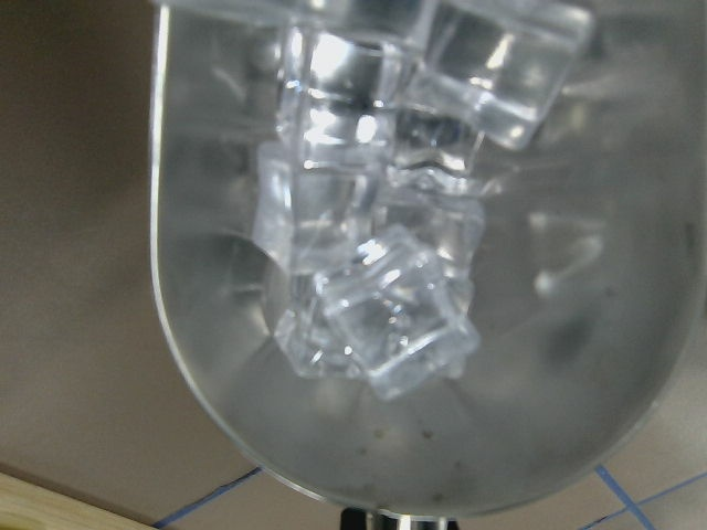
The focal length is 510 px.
I need to know: is the point at <124, 113> nearer the camera than the point at <168, 447> is? Answer yes or no.
yes

distance from camera to the point at <209, 379>?
16.4 cm

How much is the distance from the point at <124, 113> to the point at <192, 483>?
31.5 cm

